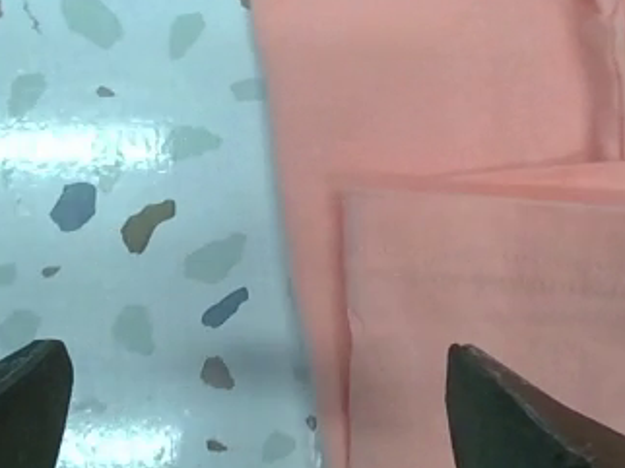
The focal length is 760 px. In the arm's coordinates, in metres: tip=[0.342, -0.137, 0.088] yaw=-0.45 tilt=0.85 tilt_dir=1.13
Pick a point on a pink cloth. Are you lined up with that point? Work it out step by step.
Pink cloth: at (581, 12)
Where the gripper would land if it went straight down: (268, 321)
Gap right in the picture ≈ 0.092 m
Gap up in the picture ≈ 0.092 m
Picture right, in the arm's axes = (cos(yaw), sin(yaw)) = (cos(-0.45), sin(-0.45)) = (0.900, -0.435)
Picture up, in the arm's axes = (-sin(yaw), cos(yaw)) = (0.435, 0.900)
Move = gap right × picture right + gap up × picture up = 0.092 × (0.900, -0.435) + 0.092 × (0.435, 0.900) = (0.123, 0.043) m
New position = tip + move = (0.342, -0.137) + (0.123, 0.043) = (0.465, -0.094) m
Length of the move = √(0.123² + 0.043²) = 0.130 m
Lined up (within 0.02 m)? 0.130 ≥ 0.02, so no
